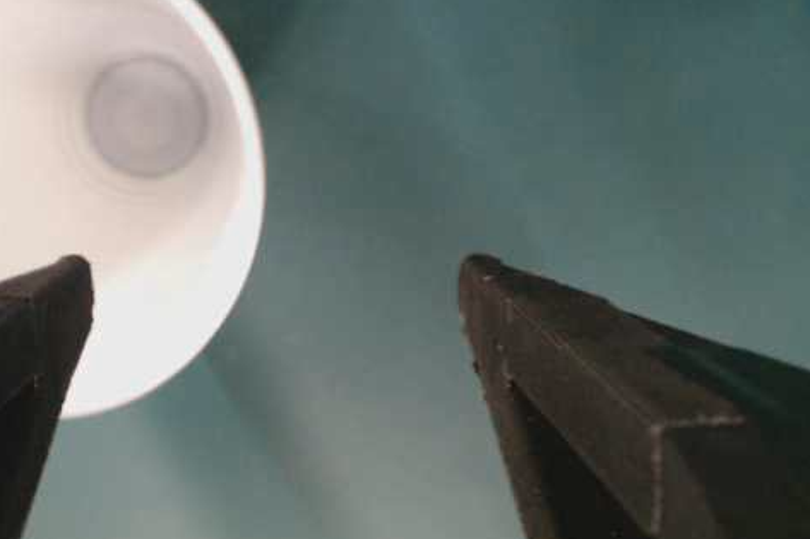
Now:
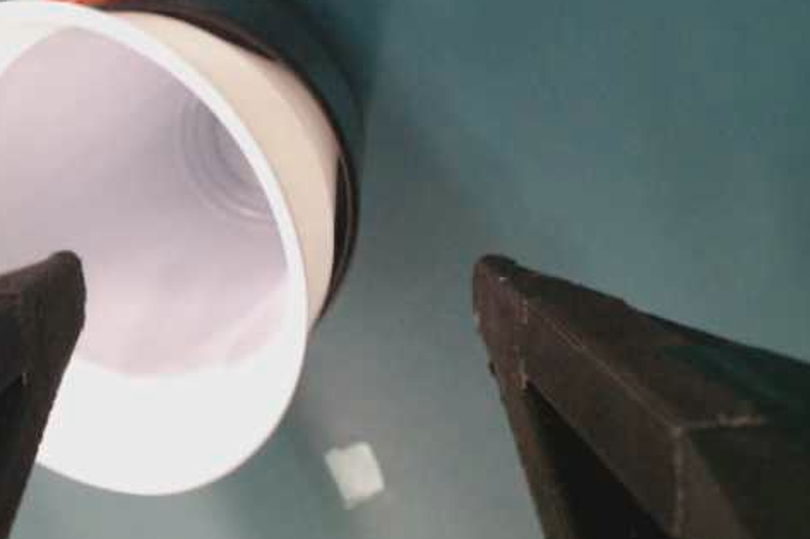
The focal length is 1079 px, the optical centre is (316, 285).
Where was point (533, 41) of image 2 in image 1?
out of view
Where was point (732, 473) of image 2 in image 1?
on the gripper
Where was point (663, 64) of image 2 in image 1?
out of view
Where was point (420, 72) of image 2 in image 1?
out of view
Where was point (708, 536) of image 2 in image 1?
on the gripper
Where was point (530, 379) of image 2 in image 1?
on the gripper
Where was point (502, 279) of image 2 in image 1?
on the gripper
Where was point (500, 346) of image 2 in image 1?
on the gripper
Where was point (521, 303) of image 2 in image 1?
on the gripper
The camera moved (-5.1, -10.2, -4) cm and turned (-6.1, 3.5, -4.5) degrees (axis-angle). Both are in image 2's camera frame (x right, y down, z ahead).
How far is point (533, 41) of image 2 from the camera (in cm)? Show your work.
In image 1: out of view, so can't triangulate
Estimated depth ≈ 23.3 cm
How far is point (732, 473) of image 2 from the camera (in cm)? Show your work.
In image 1: it moves with the camera, so can't triangulate
Estimated depth ≈ 6.4 cm
